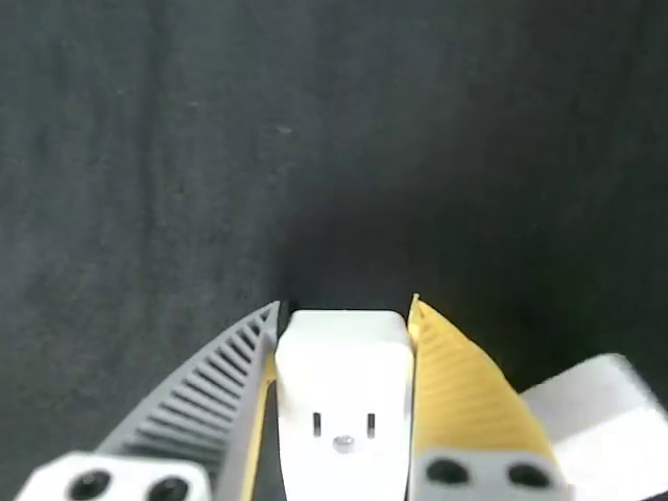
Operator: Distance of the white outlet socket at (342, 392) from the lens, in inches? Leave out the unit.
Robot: 4.2
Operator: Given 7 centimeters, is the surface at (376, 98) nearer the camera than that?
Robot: No
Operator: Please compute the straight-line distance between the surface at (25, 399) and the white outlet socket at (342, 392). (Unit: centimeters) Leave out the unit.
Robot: 8.0
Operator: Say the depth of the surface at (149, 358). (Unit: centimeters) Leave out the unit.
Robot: 11.5
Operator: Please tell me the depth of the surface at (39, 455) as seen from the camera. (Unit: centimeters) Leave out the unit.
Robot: 12.5
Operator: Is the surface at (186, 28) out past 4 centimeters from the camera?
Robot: Yes
